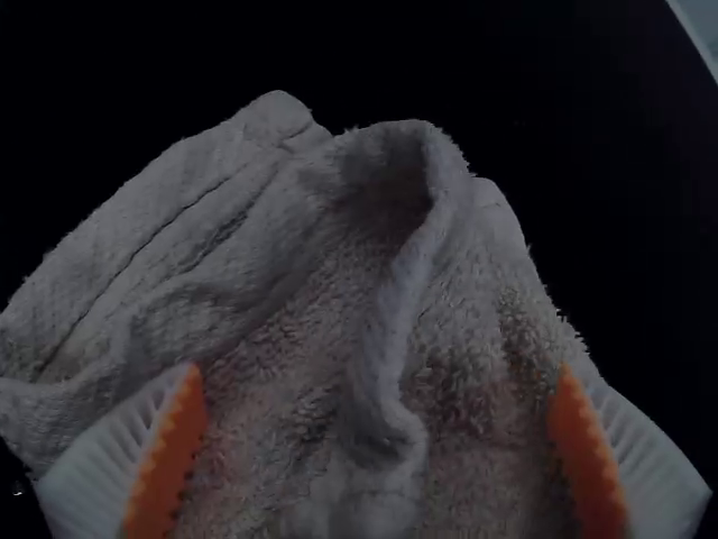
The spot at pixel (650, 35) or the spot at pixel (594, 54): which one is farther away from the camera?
The spot at pixel (650, 35)
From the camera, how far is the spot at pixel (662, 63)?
457 mm
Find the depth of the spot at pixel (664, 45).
502 mm
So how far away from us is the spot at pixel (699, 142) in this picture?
423 mm
